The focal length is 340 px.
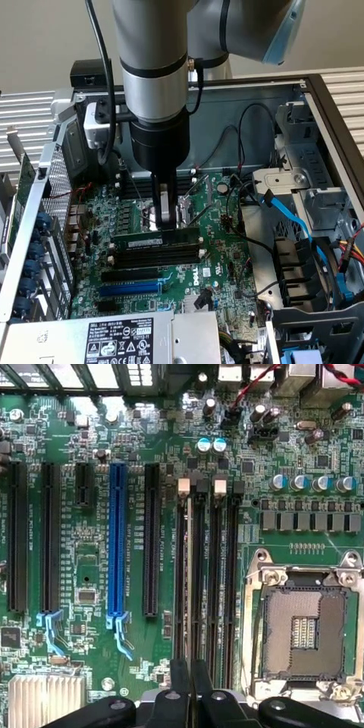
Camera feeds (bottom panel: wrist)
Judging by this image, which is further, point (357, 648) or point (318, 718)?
point (357, 648)

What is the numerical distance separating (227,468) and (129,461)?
6.0 cm

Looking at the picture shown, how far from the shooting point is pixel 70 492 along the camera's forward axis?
0.661 feet

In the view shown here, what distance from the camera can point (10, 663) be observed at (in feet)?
0.67

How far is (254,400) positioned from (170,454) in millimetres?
60

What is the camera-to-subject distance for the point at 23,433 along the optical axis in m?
0.20

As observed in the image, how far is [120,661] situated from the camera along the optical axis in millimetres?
206

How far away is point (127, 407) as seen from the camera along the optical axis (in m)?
0.20

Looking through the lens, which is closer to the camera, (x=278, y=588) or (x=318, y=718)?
(x=318, y=718)

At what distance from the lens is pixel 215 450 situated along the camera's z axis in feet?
0.66

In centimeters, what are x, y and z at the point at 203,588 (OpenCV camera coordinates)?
(1.3, 2.6, 20.6)

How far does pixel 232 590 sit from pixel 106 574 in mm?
78

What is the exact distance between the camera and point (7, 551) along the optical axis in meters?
0.19

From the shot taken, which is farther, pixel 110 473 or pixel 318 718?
pixel 110 473

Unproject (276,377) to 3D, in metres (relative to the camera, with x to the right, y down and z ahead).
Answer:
(0.054, -0.098, 0.195)

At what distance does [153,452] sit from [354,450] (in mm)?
123

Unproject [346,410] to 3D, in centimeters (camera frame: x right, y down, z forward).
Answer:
(9.5, -7.8, 19.7)

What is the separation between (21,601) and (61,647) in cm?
3.8

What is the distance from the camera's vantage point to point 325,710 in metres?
0.20

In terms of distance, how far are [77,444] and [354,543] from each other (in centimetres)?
18.1

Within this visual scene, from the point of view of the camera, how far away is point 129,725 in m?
0.09
